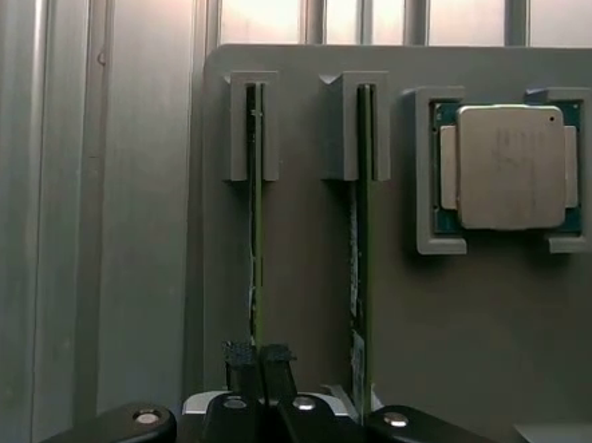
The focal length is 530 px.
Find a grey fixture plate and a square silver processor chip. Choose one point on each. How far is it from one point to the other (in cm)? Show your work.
Grey fixture plate: pixel (498, 335), depth ≈ 19.3 cm
Square silver processor chip: pixel (510, 147), depth ≈ 18.0 cm
Gap in the image plane ≈ 6.9 cm
Depth gap = 19.3 - 18.0 = 1.3 cm
Total distance = √(gap in the image plane² + depth gap²) = √(6.9² + 1.3²) = 7.0 cm
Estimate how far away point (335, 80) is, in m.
0.18
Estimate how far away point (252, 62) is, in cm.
19.3
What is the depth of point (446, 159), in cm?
18.1
